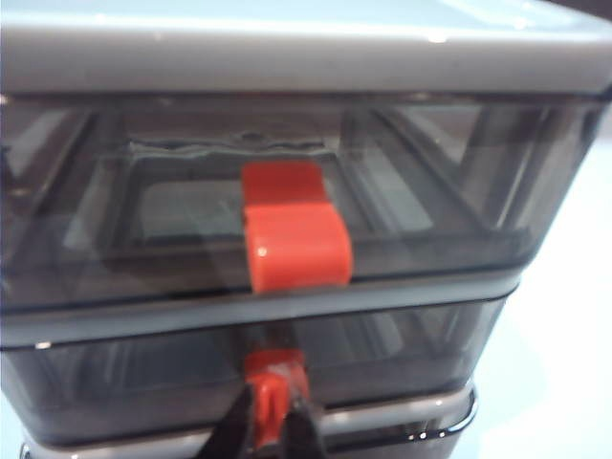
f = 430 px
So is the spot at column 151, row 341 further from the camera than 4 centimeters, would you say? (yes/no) Yes.
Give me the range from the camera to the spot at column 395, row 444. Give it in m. 0.130 meters or so.
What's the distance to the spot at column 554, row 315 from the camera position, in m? It's about 0.248 meters away.
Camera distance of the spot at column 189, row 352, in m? 0.094 meters.
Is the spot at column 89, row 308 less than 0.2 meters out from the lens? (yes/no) Yes.
